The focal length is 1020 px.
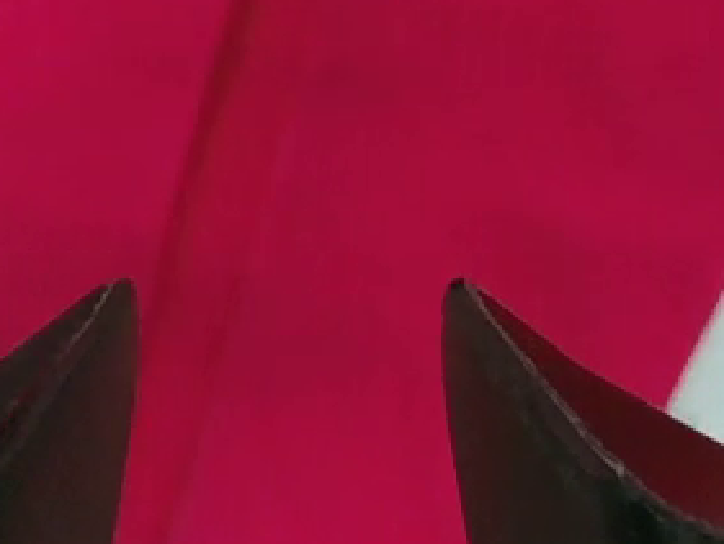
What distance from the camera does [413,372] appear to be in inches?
10.45

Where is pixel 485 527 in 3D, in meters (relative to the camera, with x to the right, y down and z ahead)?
(0.014, 0.029, 0.119)

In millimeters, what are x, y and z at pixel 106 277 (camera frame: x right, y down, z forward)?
(-69, 1, 271)

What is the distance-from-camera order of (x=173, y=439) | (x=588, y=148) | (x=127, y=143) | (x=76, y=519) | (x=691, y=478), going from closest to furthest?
(x=691, y=478), (x=76, y=519), (x=588, y=148), (x=127, y=143), (x=173, y=439)

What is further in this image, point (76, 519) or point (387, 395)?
point (387, 395)

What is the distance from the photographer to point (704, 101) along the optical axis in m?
0.225

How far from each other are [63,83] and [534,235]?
0.123 metres

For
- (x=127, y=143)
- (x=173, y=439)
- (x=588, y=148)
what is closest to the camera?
(x=588, y=148)

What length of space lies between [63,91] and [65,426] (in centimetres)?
16.9

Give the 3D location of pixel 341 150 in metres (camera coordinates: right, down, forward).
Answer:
(-0.005, -0.029, 0.245)

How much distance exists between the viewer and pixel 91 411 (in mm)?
114

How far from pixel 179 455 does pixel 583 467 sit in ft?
0.728

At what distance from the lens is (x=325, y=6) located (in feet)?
0.758

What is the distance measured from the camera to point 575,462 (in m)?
0.086

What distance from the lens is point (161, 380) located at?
28.2cm

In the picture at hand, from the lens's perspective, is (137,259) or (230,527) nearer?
(137,259)

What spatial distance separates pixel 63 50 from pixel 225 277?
0.234 ft

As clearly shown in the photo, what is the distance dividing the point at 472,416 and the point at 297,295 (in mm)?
139

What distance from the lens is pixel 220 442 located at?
0.285m

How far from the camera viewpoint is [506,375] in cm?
10.9

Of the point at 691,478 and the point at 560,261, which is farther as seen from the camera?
the point at 560,261

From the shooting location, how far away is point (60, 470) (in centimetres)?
10.0

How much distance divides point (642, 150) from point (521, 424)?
14.7 cm
